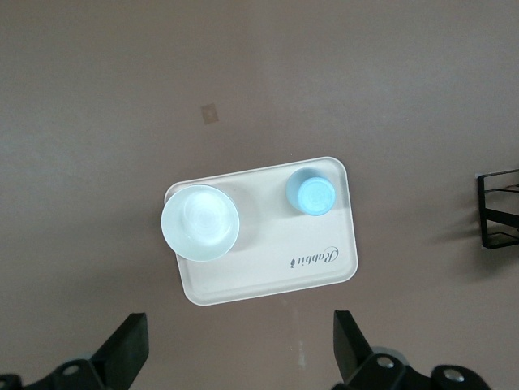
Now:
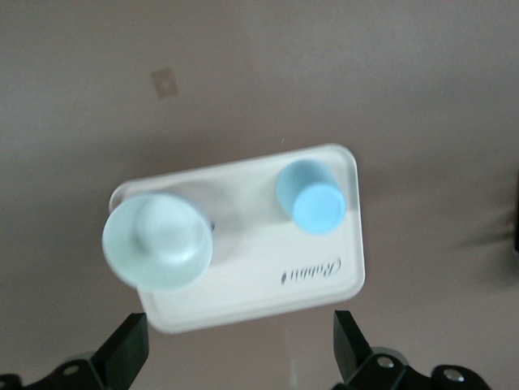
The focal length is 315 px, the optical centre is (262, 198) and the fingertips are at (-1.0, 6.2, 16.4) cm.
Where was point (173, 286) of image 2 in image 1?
[205, 259]
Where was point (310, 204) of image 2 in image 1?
[309, 190]
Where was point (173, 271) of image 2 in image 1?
[207, 248]
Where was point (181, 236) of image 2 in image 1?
[215, 222]
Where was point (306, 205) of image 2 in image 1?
[307, 191]
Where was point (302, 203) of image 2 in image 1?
[303, 190]
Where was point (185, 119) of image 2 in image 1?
[222, 138]
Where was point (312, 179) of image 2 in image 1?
[311, 176]
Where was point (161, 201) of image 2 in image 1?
[202, 195]
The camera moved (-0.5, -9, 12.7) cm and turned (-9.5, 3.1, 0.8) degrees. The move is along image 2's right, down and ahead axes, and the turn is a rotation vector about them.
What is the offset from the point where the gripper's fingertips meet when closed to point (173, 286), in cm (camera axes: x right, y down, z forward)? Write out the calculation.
Same point in image 1: (205, 259)
Lens distortion: small
Corrected for the turn = (205, 259) rotated by (9.5, -3.1, -0.8) degrees = (189, 207)
Disparity in y = 207 - 286 = -79 px
Pixels from centre = 207 - 198 = 9 px
Depth = (focal length * move down - pixels from centre * move ahead) / disparity = (315 * (-9) - 9 * 12.7) / (-79) = (-2835 - 114.3) / (-79) = -2949.3 / (-79) = 37.3 cm
Right of the camera = (x - centre x) * depth / focal length = (173 - 262) * 37.3 / 315 = -10.5 cm
Down from the camera = (y - centre y) * depth / focal length = (286 - 198) * 37.3 / 315 = 10.4 cm
Offset = (right, down, depth) - fingertips = (-10.5, 10.4, 37.3) - (-1.0, 6.2, 16.4) = (-9.5, 4.2, 20.9) cm
Between the fingers? no
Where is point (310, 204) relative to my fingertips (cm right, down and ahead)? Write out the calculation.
Same point in image 1: (309, 190)
Lens distortion: small
Corrected for the turn = (309, 190) rotated by (9.5, -3.1, -0.8) degrees = (292, 137)
Disparity in y = 137 - 204 = -67 px
Pixels from centre = 137 - 198 = -61 px
Depth = (focal length * move down - pixels from centre * move ahead) / disparity = (315 * (-9) - (-61) * 12.7) / (-67) = (-2835 - (-774.7)) / (-67) = -2060.3 / (-67) = 30.8 cm
Right of the camera = (x - centre x) * depth / focal length = (310 - 262) * 30.8 / 315 = 4.7 cm
Down from the camera = (y - centre y) * depth / focal length = (204 - 198) * 30.8 / 315 = 0.6 cm
Offset = (right, down, depth) - fingertips = (4.7, 0.6, 30.8) - (-1.0, 6.2, 16.4) = (5.7, -5.6, 14.4) cm
Between the fingers? no
